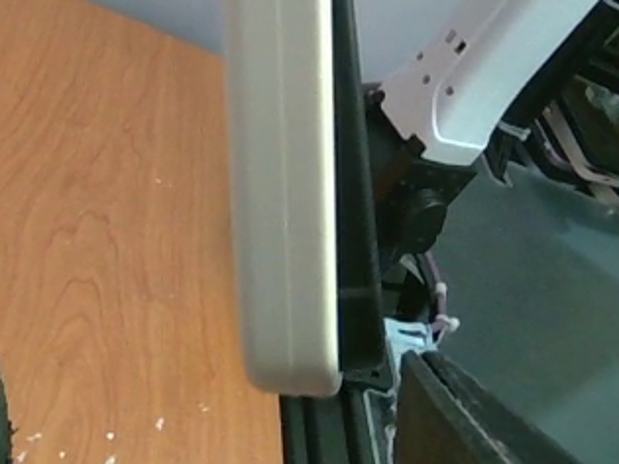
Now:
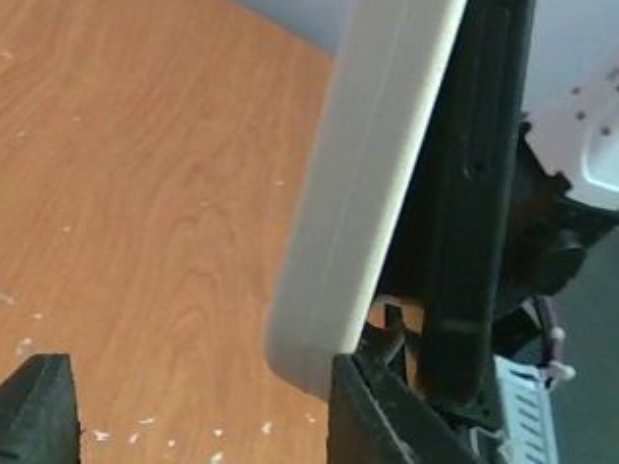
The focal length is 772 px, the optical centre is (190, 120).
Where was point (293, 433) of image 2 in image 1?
[187, 424]
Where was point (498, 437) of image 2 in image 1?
[390, 396]
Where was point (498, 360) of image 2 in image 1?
[386, 322]
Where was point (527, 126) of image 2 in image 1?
[381, 96]
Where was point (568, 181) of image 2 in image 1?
[422, 143]
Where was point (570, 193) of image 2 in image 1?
[425, 154]
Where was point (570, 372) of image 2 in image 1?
[455, 323]
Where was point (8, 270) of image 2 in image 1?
out of view
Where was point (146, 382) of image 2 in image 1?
[31, 398]
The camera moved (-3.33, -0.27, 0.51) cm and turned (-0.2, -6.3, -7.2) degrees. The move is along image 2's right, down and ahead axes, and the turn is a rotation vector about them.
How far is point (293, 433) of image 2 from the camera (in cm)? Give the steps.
Same point in image 1: (187, 424)
Lens distortion: small
With the camera's turn undone = (187, 424) rotated by (0.2, 6.3, 7.2) degrees = (234, 424)
Parallax in x = 234 - 293 = -59 px
Pixels from centre = 234 - 190 = 44 px
Depth = (focal length * move right - pixels from centre * move ahead) / parallax = (772 * (-3.33) - 44 * 0.51) / (-59) = (-2570.76 - 22.44) / (-59) = -2593.2 / (-59) = 44.0 cm
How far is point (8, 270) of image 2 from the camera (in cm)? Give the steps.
Same point in image 1: out of view, so can't triangulate
Depth ≈ 41.8 cm
